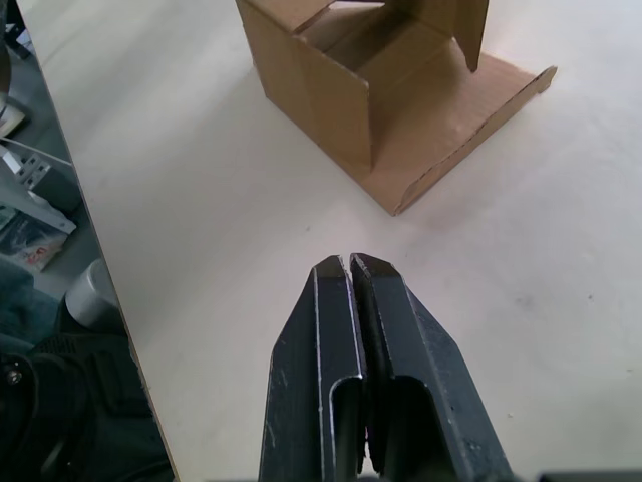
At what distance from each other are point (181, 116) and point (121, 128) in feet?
0.17

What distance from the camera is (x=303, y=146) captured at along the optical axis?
0.22 m

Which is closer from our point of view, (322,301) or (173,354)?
(322,301)

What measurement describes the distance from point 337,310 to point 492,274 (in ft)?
0.38

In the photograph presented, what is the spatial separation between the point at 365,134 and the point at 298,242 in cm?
5.9

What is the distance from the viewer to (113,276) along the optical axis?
0.746ft

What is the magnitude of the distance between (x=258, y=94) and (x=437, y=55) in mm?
110

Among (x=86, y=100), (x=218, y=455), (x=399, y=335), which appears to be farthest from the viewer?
(x=86, y=100)

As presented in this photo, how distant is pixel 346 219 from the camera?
0.19 m

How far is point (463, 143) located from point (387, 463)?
0.491ft

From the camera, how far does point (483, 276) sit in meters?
0.16

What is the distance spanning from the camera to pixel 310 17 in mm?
176

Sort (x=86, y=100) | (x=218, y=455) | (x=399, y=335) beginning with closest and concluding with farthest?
(x=399, y=335) < (x=218, y=455) < (x=86, y=100)

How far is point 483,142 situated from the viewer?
0.18m

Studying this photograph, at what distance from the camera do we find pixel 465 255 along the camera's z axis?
6.51 inches

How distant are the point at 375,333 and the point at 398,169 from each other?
135 millimetres

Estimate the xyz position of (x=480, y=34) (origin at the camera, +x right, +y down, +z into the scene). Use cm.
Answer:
(7.6, -9.6, 18.5)

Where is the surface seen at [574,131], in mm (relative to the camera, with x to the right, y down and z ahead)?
(115, -48, 176)

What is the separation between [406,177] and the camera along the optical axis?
7.32 inches

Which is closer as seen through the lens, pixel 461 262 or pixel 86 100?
pixel 461 262

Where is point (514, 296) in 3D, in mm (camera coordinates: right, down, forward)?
(75, 23, 151)

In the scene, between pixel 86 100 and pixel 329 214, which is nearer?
pixel 329 214

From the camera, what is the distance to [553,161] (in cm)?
17.3
